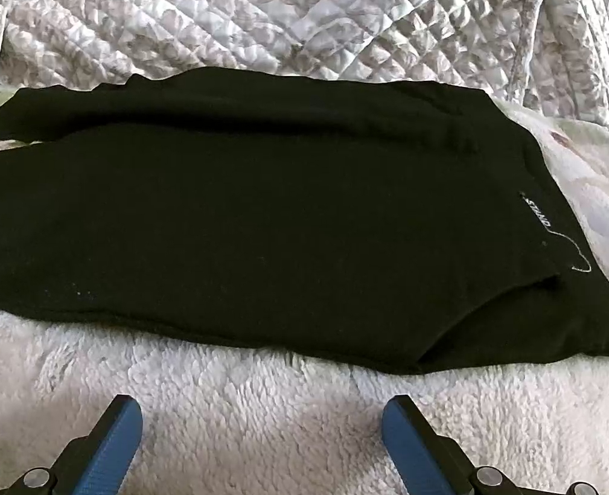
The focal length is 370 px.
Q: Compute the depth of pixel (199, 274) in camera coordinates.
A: 0.144m.
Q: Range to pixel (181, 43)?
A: 0.413m.
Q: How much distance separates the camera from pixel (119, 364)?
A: 0.117m.
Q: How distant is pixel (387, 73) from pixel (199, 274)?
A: 0.408m.
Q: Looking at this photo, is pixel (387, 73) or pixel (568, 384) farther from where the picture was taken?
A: Pixel (387, 73).
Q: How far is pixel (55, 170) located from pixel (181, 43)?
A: 0.298m.
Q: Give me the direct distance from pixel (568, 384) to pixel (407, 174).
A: 0.149m.
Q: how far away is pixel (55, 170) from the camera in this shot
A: 0.207m.
